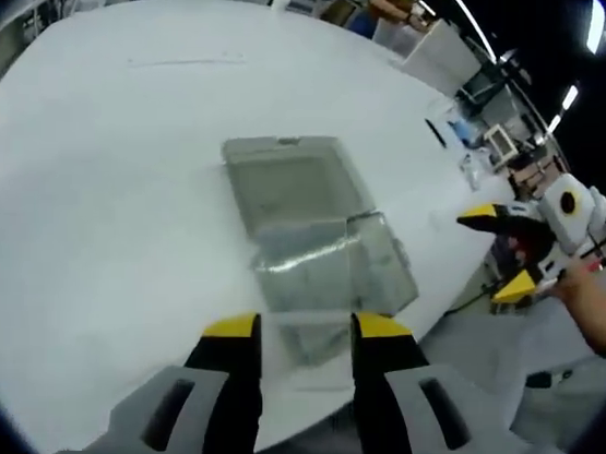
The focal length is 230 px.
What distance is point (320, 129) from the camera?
0.36 m

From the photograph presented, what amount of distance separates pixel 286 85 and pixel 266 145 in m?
0.22

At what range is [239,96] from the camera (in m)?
0.32

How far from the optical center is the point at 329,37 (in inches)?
26.12

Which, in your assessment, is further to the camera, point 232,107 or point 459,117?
point 459,117

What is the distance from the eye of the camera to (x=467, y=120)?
1168 mm

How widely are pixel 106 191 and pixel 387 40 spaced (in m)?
1.56

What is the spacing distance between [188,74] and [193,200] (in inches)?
9.88

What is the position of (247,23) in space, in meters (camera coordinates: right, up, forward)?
(-0.165, 0.599, 0.474)

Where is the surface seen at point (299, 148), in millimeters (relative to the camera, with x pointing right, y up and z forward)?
(-4, 98, 281)

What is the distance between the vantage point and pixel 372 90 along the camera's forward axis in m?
0.55

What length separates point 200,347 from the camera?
7.3cm

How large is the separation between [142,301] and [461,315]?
1.474 feet

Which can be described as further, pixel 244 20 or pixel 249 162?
pixel 244 20

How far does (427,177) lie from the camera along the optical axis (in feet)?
1.52

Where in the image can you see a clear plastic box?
[335, 278]

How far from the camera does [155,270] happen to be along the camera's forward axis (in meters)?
0.18

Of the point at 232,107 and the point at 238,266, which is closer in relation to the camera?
the point at 238,266
